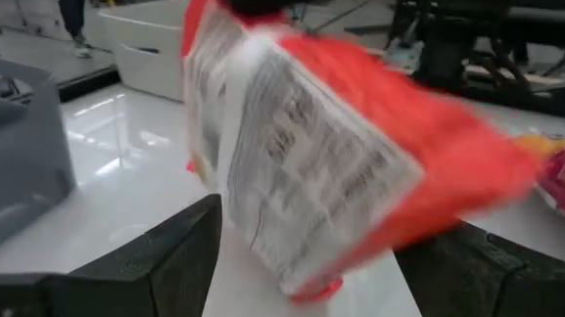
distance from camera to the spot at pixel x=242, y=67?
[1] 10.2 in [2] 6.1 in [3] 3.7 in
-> [3] 3.7 in
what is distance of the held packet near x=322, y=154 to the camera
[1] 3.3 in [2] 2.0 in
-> [1] 3.3 in
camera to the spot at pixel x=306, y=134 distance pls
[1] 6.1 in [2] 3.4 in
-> [2] 3.4 in
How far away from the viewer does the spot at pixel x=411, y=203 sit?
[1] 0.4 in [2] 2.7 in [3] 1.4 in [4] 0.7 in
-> [2] 2.7 in
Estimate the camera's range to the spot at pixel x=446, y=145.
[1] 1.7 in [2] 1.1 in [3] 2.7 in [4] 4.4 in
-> [3] 2.7 in
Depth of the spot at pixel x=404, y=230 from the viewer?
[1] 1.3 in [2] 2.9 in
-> [2] 2.9 in
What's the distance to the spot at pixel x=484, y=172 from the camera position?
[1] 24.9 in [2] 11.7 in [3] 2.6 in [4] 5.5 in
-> [3] 2.6 in
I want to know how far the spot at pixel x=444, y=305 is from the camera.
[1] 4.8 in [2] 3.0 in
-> [2] 3.0 in
